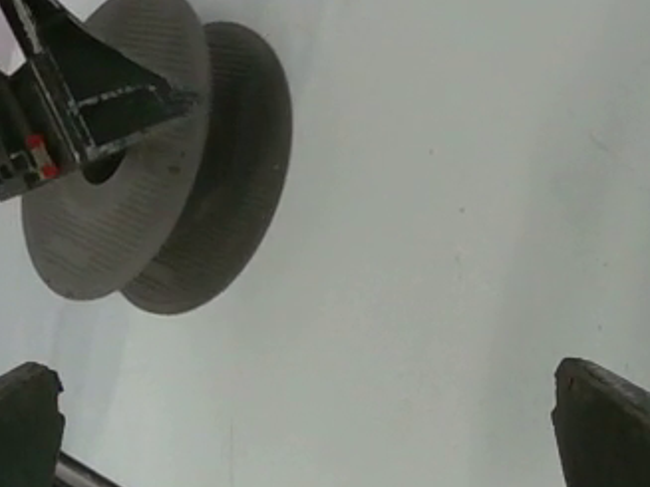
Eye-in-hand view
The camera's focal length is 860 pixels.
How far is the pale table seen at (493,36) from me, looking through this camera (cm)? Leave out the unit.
41.7

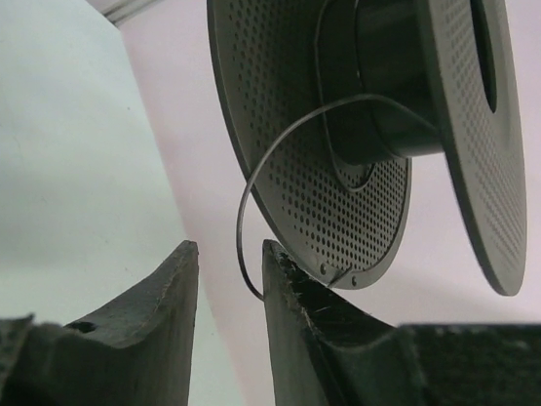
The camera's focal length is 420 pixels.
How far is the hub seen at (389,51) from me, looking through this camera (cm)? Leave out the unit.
16.9

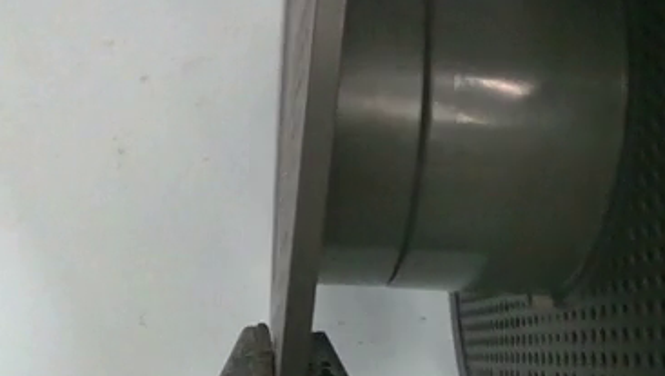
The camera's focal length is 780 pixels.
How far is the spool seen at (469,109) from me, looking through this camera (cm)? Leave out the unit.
15.5

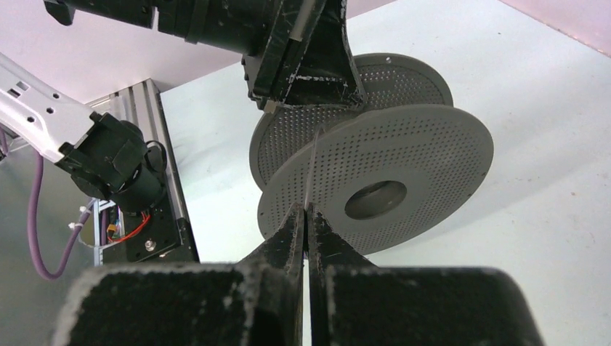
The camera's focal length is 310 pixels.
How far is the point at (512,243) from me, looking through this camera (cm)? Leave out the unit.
35.5

